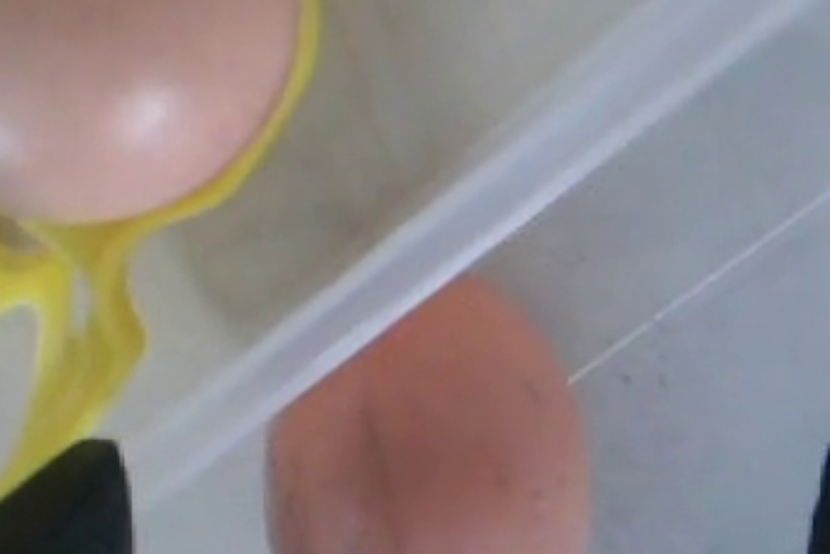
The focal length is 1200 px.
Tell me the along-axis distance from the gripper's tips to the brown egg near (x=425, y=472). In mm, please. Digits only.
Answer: 17
